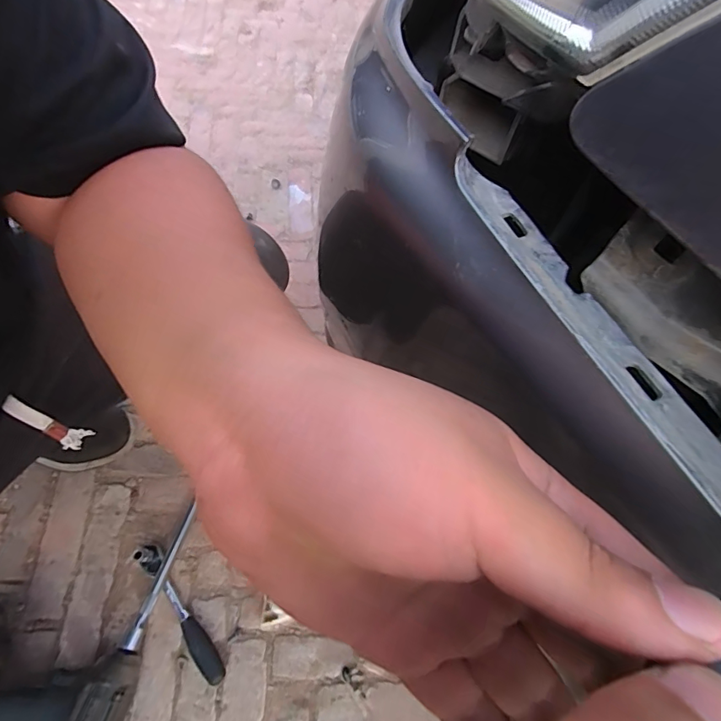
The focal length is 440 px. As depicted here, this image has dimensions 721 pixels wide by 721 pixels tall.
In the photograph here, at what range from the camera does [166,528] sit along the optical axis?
64.0 cm

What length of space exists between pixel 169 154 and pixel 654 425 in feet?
0.838

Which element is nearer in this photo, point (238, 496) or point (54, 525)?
point (238, 496)

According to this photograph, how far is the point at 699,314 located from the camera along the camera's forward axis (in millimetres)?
170

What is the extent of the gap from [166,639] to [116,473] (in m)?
0.246

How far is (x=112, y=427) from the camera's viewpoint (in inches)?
26.39

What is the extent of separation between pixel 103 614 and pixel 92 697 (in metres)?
0.106

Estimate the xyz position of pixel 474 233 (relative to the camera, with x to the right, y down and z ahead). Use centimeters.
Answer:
(4.9, -5.4, 18.7)

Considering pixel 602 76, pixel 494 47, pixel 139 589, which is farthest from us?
pixel 139 589

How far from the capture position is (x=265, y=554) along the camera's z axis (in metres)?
0.113

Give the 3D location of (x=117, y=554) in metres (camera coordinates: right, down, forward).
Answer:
(-0.344, 0.274, 0.619)

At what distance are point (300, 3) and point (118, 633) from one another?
1.817 meters

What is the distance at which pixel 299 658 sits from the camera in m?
0.573

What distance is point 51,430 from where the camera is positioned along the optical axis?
0.341 m

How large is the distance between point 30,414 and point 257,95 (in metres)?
1.231

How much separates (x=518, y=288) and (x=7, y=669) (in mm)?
753

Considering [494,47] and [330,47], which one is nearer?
[494,47]

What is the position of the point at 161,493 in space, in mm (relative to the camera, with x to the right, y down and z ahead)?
(-301, 202, 662)

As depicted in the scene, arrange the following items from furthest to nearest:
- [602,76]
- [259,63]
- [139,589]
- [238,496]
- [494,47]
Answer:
1. [259,63]
2. [139,589]
3. [494,47]
4. [602,76]
5. [238,496]

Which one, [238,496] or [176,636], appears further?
[176,636]

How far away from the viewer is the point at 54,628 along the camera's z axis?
569 mm

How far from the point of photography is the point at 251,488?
4.26 inches

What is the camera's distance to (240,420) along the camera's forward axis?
0.373 ft
